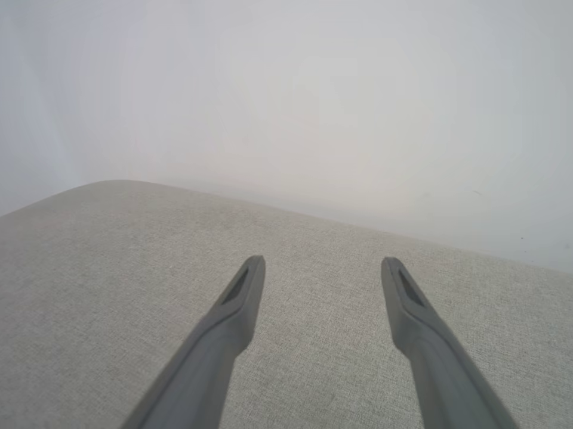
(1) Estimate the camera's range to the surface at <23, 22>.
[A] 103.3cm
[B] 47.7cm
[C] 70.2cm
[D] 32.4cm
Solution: C
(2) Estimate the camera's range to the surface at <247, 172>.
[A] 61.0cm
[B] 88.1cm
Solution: A
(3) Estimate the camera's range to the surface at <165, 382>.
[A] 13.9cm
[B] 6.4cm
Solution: B
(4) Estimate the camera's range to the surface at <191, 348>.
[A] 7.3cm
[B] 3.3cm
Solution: A
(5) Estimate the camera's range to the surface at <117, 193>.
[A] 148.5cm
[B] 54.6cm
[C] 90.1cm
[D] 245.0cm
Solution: B
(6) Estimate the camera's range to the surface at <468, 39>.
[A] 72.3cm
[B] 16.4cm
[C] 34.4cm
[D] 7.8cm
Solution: C
